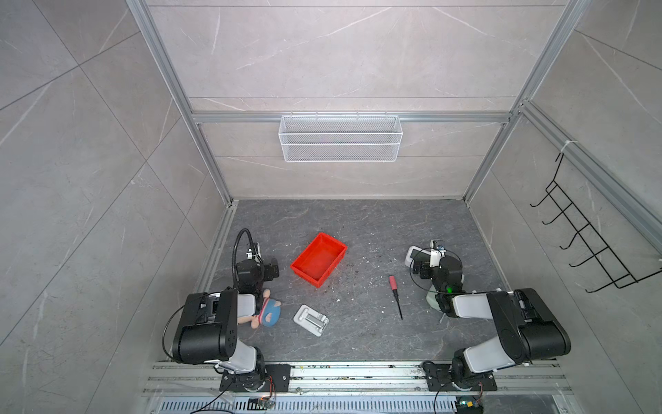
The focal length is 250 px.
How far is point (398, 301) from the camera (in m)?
0.904
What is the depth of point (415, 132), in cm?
100.8
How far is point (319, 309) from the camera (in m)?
0.883
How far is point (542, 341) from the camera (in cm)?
44.7
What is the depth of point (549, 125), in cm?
78.0
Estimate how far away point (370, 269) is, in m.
0.989
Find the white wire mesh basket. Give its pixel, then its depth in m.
(301, 137), 0.921 m
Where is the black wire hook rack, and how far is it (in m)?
(601, 250), 0.636 m
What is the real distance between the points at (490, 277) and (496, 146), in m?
0.531
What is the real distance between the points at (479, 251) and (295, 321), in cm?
79.5
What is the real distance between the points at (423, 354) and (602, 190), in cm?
65.5
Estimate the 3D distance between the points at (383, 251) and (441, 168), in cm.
47.4
